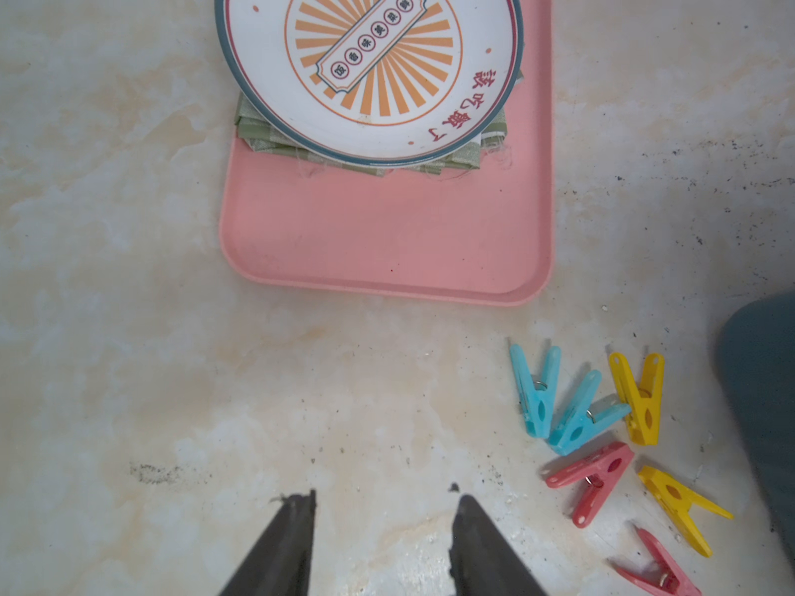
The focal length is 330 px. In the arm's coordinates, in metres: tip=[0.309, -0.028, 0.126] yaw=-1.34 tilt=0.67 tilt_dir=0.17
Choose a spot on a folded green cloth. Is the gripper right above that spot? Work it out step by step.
Folded green cloth: at (264, 135)
Where the gripper would land: (361, 438)
Offset right in the picture ≈ -0.065 m
Offset up in the picture ≈ 0.180 m
Picture right, in the arm's axes = (cos(yaw), sin(yaw)) = (cos(-1.34), sin(-1.34)) = (0.229, -0.973)
Picture up, in the arm's axes = (-sin(yaw), cos(yaw)) = (0.973, 0.229)
Move = offset right × picture right + offset up × picture up = -0.065 × (0.229, -0.973) + 0.180 × (0.973, 0.229) = (0.160, 0.104) m
Goal = tip + move = (0.309, -0.028) + (0.160, 0.104) = (0.469, 0.076) m
Length of the move = √(0.160² + 0.104²) = 0.191 m
Lined up (within 0.02 m)? 0.191 ≥ 0.02, so no
